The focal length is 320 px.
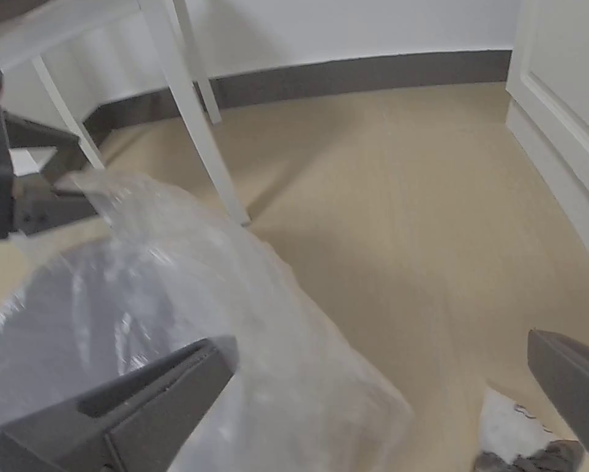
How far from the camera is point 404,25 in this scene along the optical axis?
1.948 feet

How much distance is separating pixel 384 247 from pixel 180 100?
33.6cm

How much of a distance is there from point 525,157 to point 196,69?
0.73 meters

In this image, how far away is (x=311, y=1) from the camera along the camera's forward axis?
1.921 feet

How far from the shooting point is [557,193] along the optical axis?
1.321 feet

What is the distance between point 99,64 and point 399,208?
0.85 m

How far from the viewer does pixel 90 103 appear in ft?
2.67

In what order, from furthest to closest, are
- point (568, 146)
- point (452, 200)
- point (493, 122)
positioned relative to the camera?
point (493, 122)
point (452, 200)
point (568, 146)

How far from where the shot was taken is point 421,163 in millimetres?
534

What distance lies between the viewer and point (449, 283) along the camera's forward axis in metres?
0.39

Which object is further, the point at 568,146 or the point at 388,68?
the point at 388,68

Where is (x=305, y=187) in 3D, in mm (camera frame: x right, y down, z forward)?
(18, -85, 566)

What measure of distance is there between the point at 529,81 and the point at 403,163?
0.27 metres

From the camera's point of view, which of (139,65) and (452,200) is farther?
(139,65)

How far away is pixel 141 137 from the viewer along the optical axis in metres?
0.83

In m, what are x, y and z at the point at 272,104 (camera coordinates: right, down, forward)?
(-0.065, -0.329, 0.782)

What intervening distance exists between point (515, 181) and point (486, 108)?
250mm

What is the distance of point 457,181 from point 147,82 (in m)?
0.80

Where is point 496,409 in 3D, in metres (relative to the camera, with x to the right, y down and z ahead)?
(0.181, 0.177, 0.253)

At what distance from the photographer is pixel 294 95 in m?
0.76

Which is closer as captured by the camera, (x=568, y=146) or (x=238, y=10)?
(x=568, y=146)

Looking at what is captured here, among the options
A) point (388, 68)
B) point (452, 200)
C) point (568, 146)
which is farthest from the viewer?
point (388, 68)

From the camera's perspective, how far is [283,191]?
1.878ft
